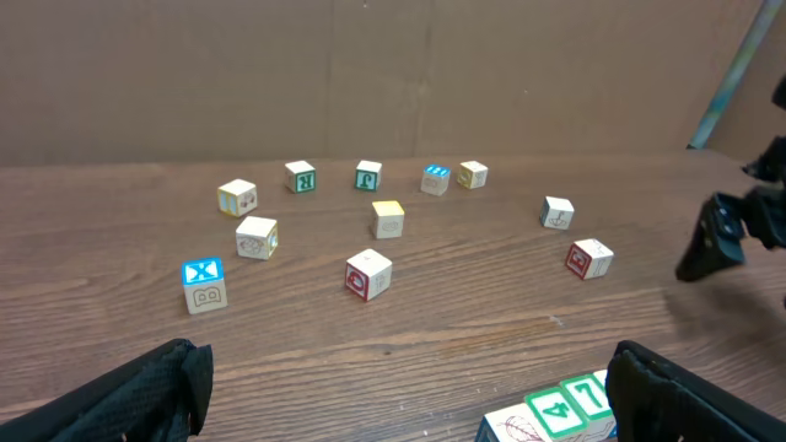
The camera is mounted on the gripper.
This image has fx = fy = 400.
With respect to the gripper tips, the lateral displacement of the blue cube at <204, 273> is 15.2 cm to the left.
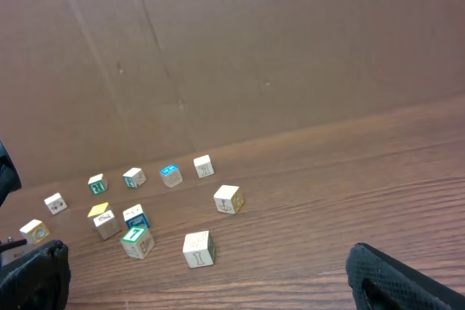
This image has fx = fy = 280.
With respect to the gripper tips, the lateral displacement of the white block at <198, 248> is 2.0 cm to the left.
